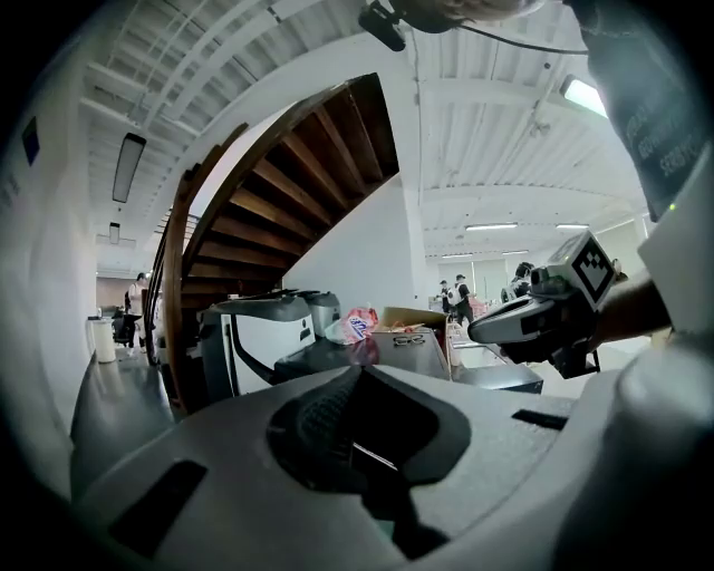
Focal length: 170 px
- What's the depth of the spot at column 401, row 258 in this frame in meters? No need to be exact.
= 1.9
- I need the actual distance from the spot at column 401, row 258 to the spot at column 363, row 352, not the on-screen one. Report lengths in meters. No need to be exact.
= 1.4
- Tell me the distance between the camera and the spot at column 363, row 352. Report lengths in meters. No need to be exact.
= 0.7
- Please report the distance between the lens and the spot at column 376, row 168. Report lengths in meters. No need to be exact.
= 1.6
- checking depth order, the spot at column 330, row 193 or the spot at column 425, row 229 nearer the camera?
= spot at column 330, row 193
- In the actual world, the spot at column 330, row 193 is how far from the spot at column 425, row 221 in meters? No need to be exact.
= 2.6
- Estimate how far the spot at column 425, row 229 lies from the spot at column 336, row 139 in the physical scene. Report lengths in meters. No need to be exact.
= 3.4
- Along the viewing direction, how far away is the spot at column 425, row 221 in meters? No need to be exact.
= 3.5
